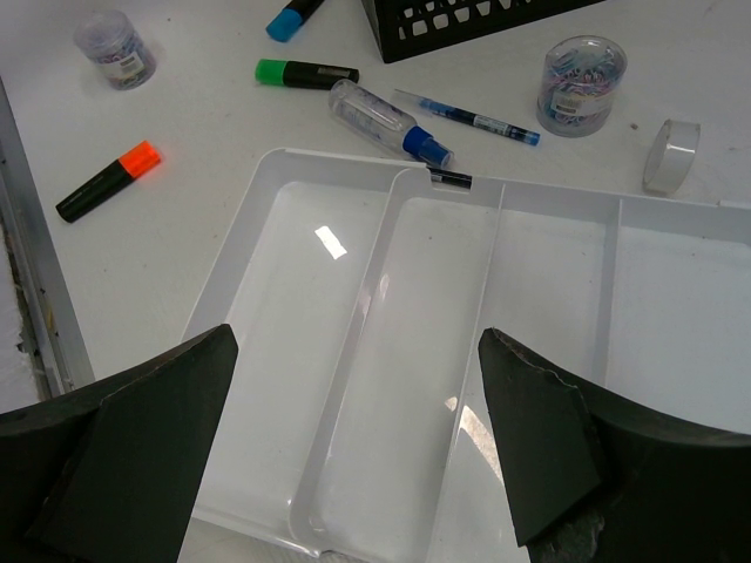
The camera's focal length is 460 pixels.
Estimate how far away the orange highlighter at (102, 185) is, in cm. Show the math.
Actual size ≈ 10.6 cm
Endpoints: (61, 215), (155, 149)
Size in pixels = √((155 - 61)² + (215 - 149)²) = 115 px
Depth = focal length · actual size / size in pixels = 460 · 10.6 / 115 = 42.4 cm
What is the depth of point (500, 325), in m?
0.323
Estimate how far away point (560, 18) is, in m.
0.450
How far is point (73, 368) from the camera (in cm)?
37.3
